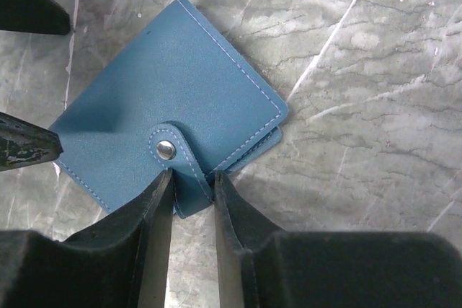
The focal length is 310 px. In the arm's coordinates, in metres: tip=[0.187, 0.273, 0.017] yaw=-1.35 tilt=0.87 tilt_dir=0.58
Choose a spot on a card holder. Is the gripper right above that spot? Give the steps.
Card holder: pixel (183, 89)
Where the gripper would land: (194, 177)
Gap right in the picture ~ -0.002 m
Gap up in the picture ~ 0.041 m
Picture right, in the arm's axes = (cos(yaw), sin(yaw)) = (cos(-1.35), sin(-1.35)) = (0.219, -0.976)
Picture up, in the arm's axes = (-sin(yaw), cos(yaw)) = (0.976, 0.219)
Move = gap right * picture right + gap up * picture up = -0.002 * (0.219, -0.976) + 0.041 * (0.976, 0.219) = (0.040, 0.011) m
Target = tip + move = (0.187, 0.273) + (0.040, 0.011) = (0.227, 0.284) m
Distance to move = sqrt(0.040**2 + 0.011**2) = 0.041 m
Lined up (within 0.02 m)? 0.041 >= 0.02, so no
